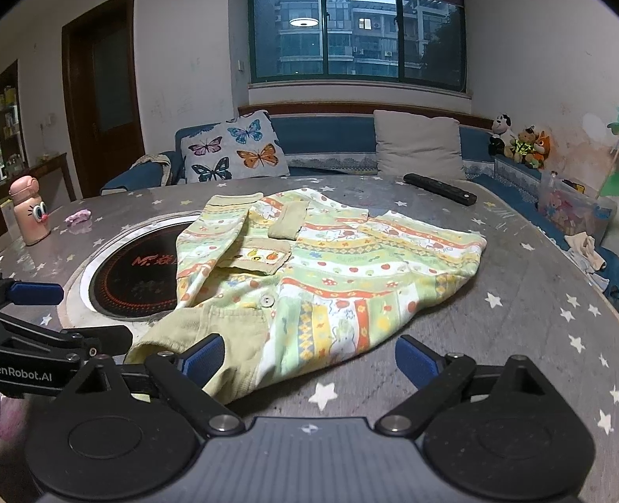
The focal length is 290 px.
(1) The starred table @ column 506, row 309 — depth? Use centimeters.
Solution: 24.6 cm.
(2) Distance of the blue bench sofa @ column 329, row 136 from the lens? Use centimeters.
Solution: 181.5 cm.
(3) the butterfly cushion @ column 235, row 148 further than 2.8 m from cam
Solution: No.
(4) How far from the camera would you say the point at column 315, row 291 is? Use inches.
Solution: 10.1 in.
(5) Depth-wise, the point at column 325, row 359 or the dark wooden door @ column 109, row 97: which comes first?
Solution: The point at column 325, row 359.
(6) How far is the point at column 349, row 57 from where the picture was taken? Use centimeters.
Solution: 225.5 cm.
